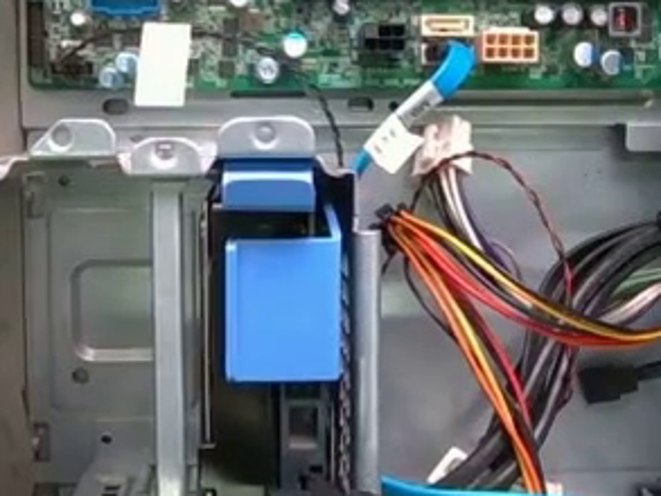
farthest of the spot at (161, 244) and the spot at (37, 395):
spot at (37, 395)
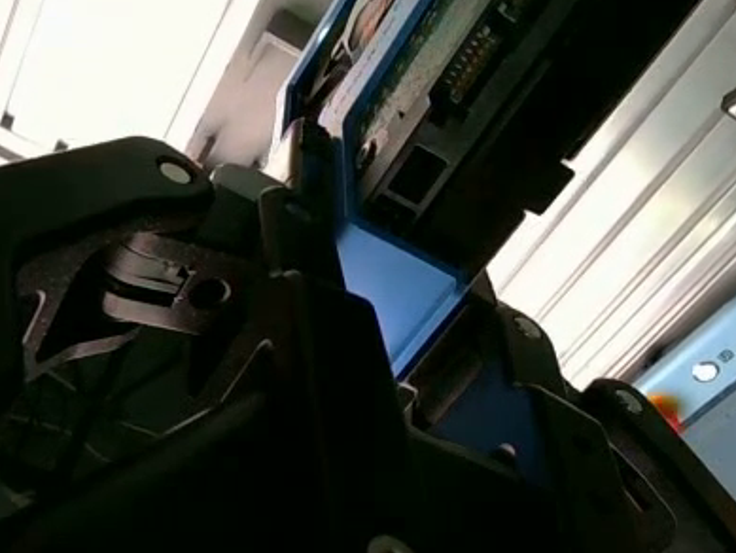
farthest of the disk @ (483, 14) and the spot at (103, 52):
spot at (103, 52)
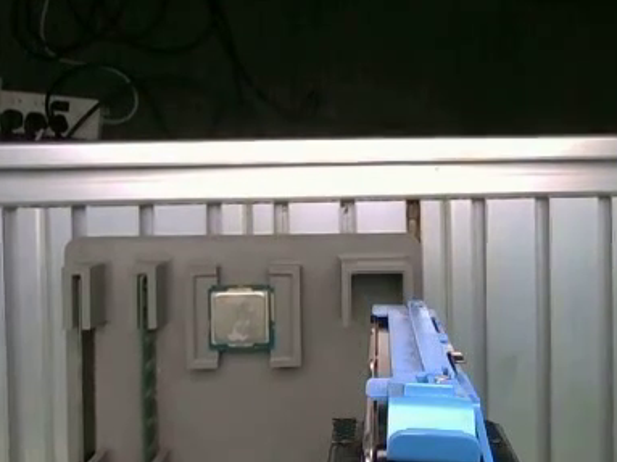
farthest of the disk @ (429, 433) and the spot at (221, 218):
spot at (221, 218)
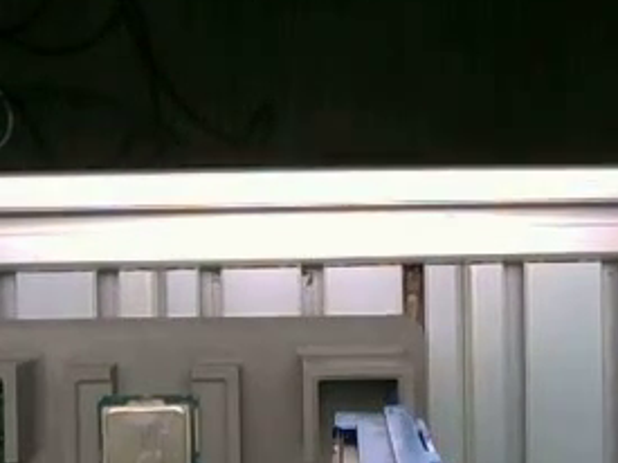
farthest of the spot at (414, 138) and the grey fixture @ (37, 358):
spot at (414, 138)
